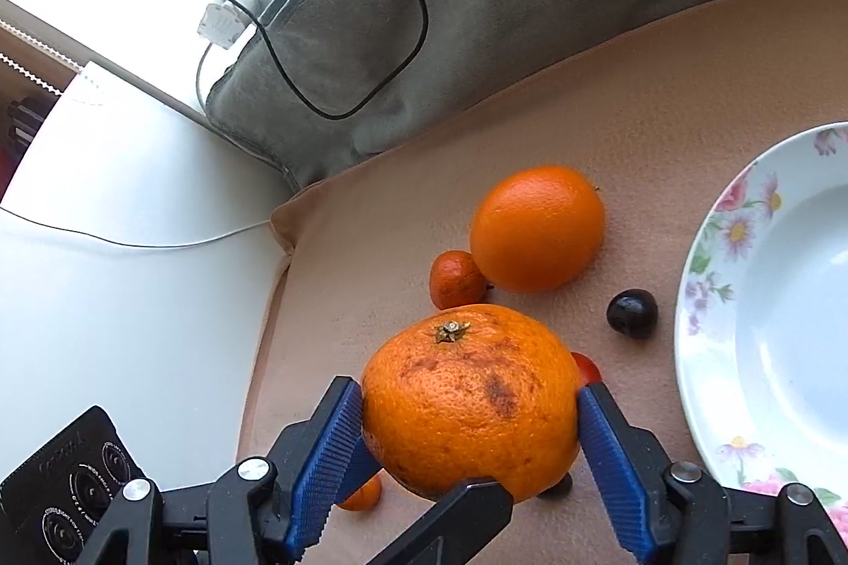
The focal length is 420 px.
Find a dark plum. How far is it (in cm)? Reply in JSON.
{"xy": [632, 314], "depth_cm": 18.4}
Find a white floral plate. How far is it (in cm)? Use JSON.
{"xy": [722, 286], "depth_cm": 15.3}
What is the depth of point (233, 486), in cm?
6.5
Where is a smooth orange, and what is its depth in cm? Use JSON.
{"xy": [537, 229], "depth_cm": 20.1}
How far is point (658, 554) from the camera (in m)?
0.057
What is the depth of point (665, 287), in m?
0.194
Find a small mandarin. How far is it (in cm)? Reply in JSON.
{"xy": [457, 279], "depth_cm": 25.6}
